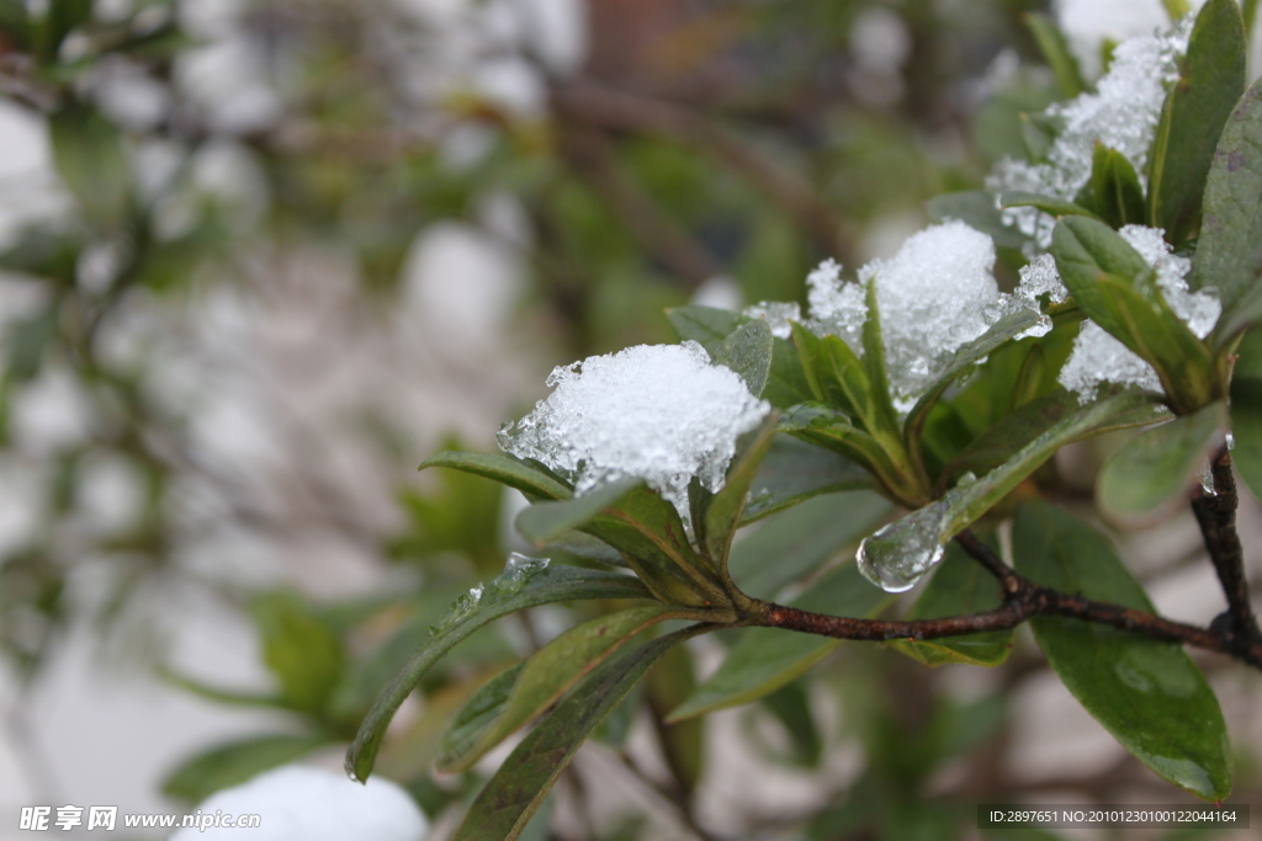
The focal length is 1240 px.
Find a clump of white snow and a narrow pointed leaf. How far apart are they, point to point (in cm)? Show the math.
Clump of white snow: pixel (640, 420), depth: about 10.3 cm
Narrow pointed leaf: pixel (470, 623), depth: about 10.1 cm
Offset in the image plane: about 2.2 cm
Depth offset = 10.3 - 10.1 = 0.2 cm
Distance = sqrt(offset in the image plane^2 + depth offset^2) = sqrt(2.2^2 + 0.2^2) = 2.2 cm
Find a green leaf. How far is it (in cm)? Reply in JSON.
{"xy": [1120, 659], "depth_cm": 11.6}
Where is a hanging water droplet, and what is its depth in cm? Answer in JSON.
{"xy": [903, 548], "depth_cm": 10.4}
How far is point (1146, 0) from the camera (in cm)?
14.1
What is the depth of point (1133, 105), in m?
0.125
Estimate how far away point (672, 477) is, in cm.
10.4
